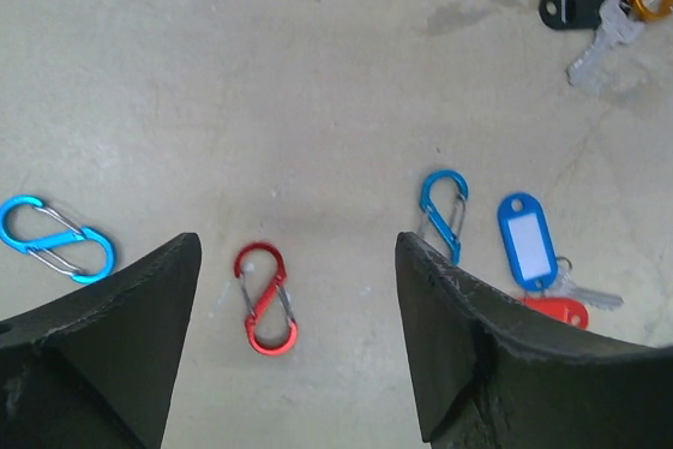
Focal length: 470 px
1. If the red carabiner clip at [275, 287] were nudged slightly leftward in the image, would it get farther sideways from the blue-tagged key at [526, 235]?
Yes.
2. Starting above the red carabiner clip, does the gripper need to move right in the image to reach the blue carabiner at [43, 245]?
No.
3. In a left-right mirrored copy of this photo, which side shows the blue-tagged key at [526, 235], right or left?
Left.
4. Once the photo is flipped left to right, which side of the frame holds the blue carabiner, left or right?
Right.
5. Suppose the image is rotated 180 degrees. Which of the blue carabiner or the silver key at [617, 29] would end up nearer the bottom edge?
The silver key.
